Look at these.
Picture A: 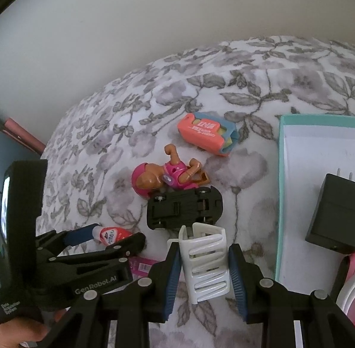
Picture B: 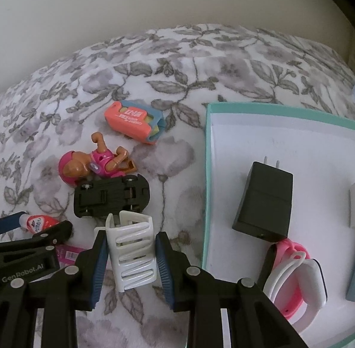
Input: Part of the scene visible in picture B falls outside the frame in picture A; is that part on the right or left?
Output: Right.
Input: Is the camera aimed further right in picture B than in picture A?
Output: Yes.
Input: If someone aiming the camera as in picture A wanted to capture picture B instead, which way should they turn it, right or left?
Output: Right.
